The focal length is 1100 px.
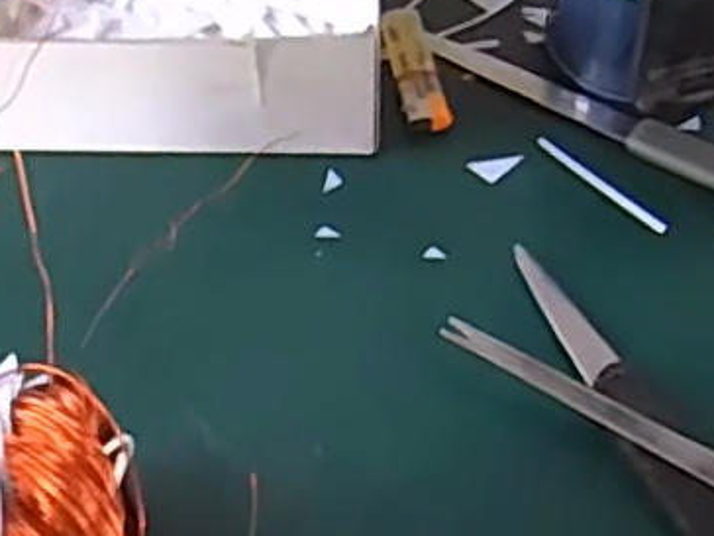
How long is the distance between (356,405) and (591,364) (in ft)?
0.337

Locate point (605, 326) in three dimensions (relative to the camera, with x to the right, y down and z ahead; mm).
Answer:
(115, 27, 506)

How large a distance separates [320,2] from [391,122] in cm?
7.4

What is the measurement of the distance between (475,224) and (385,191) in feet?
0.160

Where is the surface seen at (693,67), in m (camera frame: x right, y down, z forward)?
(0.168, -0.100, 0.537)

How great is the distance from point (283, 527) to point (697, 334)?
8.13 inches

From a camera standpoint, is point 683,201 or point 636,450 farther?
point 683,201

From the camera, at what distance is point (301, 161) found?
0.551m

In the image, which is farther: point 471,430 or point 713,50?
point 713,50

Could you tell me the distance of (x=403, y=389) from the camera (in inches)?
18.65

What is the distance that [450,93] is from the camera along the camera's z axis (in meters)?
0.576

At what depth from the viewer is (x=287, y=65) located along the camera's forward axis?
1.660ft

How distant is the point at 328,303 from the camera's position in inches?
19.73

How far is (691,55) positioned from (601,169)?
0.072 metres

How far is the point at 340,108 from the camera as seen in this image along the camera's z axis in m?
0.521

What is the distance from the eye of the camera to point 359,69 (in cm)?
50.8

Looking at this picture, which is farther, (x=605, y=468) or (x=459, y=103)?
(x=459, y=103)

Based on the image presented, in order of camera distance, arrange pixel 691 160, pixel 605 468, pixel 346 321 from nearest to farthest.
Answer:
pixel 605 468 < pixel 346 321 < pixel 691 160

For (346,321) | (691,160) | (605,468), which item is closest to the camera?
(605,468)

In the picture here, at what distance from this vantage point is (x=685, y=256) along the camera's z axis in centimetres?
52.1

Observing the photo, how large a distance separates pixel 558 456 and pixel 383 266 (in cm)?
12.3

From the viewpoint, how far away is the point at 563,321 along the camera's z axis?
1.601ft

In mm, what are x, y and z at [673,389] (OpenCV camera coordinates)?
(141, 54, 486)
